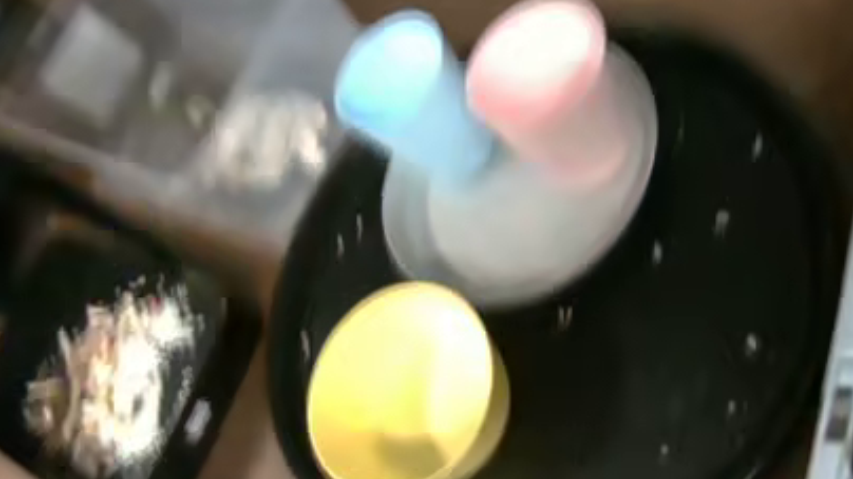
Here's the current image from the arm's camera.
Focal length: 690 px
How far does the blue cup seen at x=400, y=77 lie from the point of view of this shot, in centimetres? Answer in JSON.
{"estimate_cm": 41.4}
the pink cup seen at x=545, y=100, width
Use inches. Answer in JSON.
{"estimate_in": 2.8}
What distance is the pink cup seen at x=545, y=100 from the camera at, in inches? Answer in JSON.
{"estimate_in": 13.5}
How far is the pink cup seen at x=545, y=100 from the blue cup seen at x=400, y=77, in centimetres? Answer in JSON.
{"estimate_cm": 11.8}
